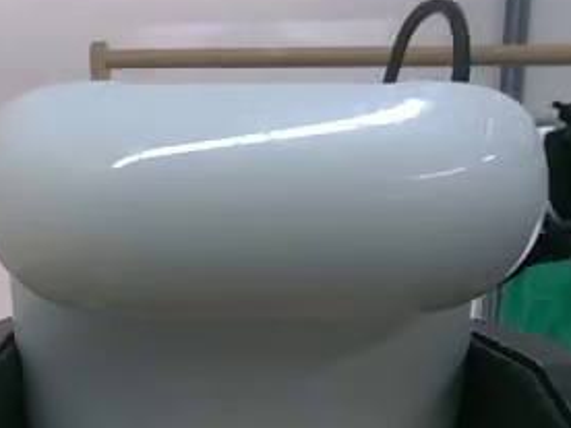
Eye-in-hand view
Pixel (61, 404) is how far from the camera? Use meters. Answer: It's 0.087 m away.
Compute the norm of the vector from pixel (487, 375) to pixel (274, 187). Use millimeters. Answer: Around 35 mm, point to point.
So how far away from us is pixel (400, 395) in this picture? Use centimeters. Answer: 8.8 cm, roughly.
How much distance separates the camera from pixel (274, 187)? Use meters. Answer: Roughly 0.073 m.
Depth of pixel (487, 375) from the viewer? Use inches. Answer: Its depth is about 3.6 in.
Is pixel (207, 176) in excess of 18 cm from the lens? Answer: No
